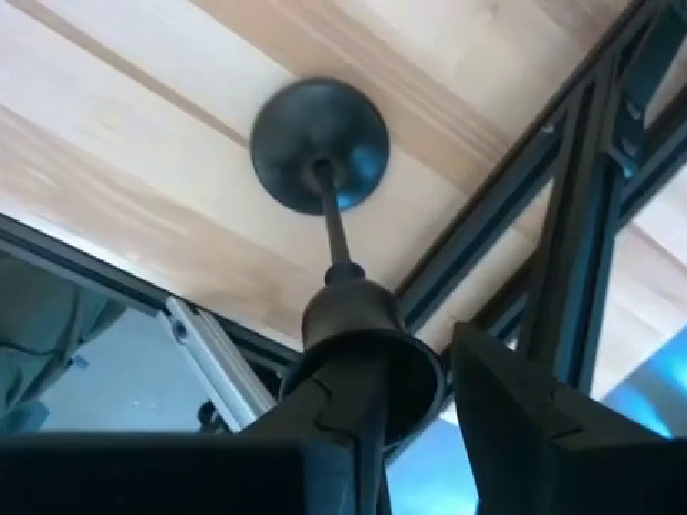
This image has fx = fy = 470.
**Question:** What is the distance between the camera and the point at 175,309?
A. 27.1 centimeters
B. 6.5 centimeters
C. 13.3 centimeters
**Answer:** A

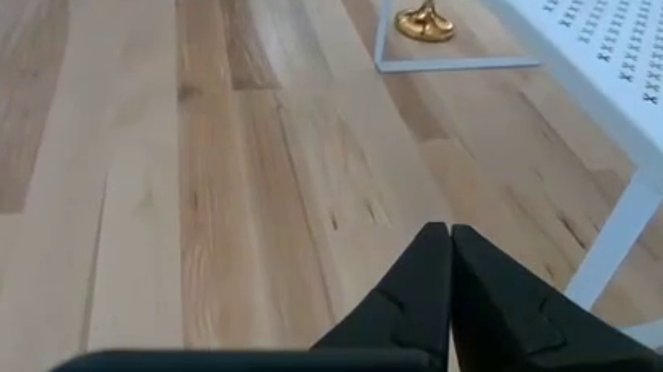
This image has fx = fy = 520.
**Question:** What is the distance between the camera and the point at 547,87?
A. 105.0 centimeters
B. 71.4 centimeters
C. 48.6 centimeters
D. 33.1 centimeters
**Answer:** C

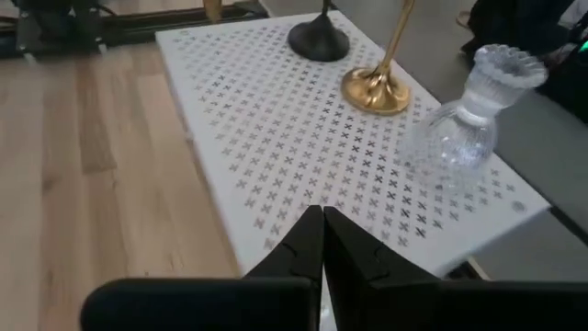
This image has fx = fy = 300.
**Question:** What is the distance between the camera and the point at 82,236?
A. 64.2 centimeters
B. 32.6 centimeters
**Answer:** B

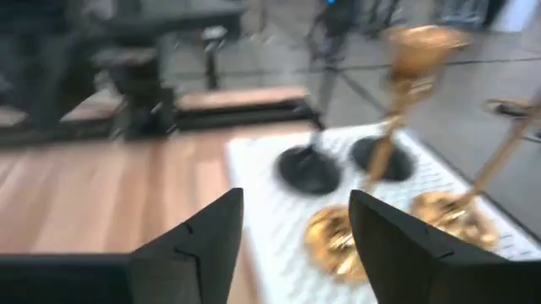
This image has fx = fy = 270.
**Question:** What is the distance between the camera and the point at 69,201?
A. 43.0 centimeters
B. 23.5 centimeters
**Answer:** A

